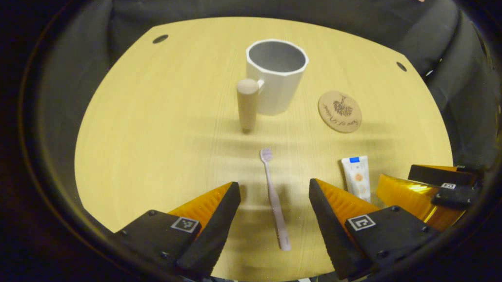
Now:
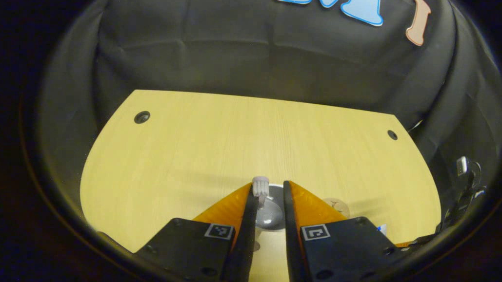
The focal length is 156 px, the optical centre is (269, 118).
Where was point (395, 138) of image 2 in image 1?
[405, 70]
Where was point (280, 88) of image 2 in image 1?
[290, 13]
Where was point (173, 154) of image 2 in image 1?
[191, 57]
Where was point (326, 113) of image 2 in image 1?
[333, 36]
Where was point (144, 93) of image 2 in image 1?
[161, 26]
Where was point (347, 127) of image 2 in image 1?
[353, 49]
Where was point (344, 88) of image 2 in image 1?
[350, 19]
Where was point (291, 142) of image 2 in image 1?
[297, 48]
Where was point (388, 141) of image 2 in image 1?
[395, 71]
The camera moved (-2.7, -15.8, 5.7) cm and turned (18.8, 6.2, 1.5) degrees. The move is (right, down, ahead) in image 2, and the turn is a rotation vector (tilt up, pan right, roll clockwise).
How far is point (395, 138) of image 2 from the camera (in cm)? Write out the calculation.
Match in image 1: (405, 70)
Lens distortion: too large to triangulate
Depth ≈ 47.2 cm
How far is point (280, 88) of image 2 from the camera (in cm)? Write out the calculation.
Match in image 1: (290, 13)
Lens distortion: too large to triangulate
Depth ≈ 52.5 cm
